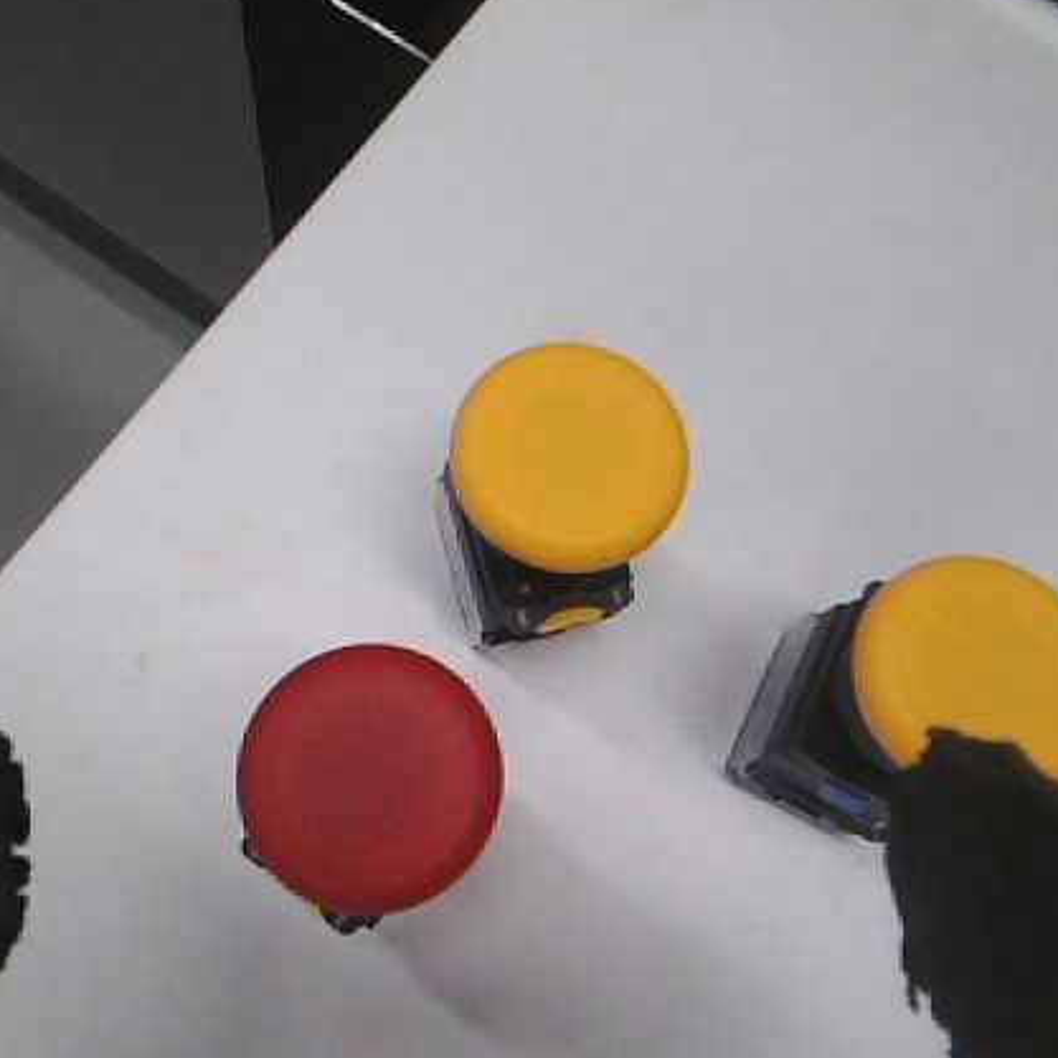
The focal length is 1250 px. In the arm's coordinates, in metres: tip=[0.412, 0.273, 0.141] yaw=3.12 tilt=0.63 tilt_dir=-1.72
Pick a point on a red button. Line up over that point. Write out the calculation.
Red button: pixel (371, 767)
Where the gripper would land: (406, 887)
Offset right in the image: about -0.005 m
Offset up in the image: about 0.017 m
Image right, in the arm's axes = (cos(yaw), sin(yaw)) = (cos(3.12), sin(3.12)) = (-1.000, 0.022)
Image up, in the arm's axes = (-sin(yaw), cos(yaw)) = (-0.022, -1.000)
Move = offset right * image right + offset up * image up = -0.005 * (-1.000, 0.022) + 0.017 * (-0.022, -1.000) = (0.005, -0.017) m
New position = tip + move = (0.412, 0.273) + (0.005, -0.017) = (0.417, 0.256) m
Distance to move = sqrt(0.005^2 + (-0.017)^2) = 0.018 m
Already lined up (within 0.02 m)? 0.018 < 0.02, so yes
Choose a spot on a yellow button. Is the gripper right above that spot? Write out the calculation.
Yellow button: pixel (569, 463)
Where the gripper would land: (406, 887)
Offset right in the image: about 0.023 m
Offset up in the image: about 0.064 m
Image right, in the arm's axes = (cos(yaw), sin(yaw)) = (cos(3.12), sin(3.12)) = (-1.000, 0.022)
Image up, in the arm's axes = (-sin(yaw), cos(yaw)) = (-0.022, -1.000)
Move = offset right * image right + offset up * image up = 0.023 * (-1.000, 0.022) + 0.064 * (-0.022, -1.000) = (-0.024, -0.063) m
New position = tip + move = (0.412, 0.273) + (-0.024, -0.063) = (0.388, 0.210) m
Distance to move = sqrt((-0.024)^2 + (-0.063)^2) = 0.067 m
Lined up (within 0.02 m)? 0.067 >= 0.02, so no
